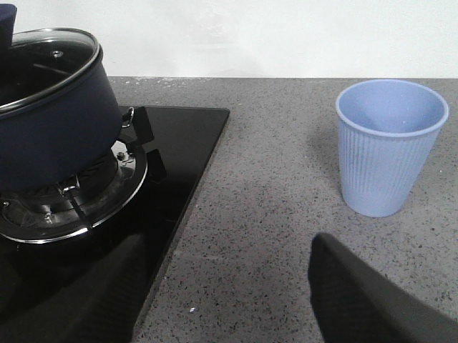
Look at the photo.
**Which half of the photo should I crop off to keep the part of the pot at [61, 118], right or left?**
right

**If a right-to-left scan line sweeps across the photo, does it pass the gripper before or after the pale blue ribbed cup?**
after

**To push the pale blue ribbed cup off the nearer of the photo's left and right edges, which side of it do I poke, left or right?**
left

